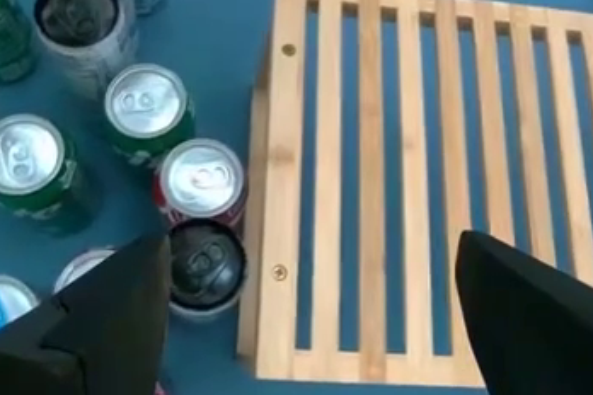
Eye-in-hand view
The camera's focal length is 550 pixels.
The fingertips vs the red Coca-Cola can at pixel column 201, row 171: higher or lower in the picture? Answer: lower
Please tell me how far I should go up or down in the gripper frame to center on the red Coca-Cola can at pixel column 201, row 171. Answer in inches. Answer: down by 3.1
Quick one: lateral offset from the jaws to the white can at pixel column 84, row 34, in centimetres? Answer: left by 13.1
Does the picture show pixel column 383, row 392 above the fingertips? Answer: no
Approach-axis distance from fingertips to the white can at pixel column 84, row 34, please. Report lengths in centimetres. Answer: 26.3
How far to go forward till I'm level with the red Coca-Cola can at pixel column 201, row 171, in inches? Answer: 9.7
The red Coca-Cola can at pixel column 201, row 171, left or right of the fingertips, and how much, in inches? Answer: left by 2.2
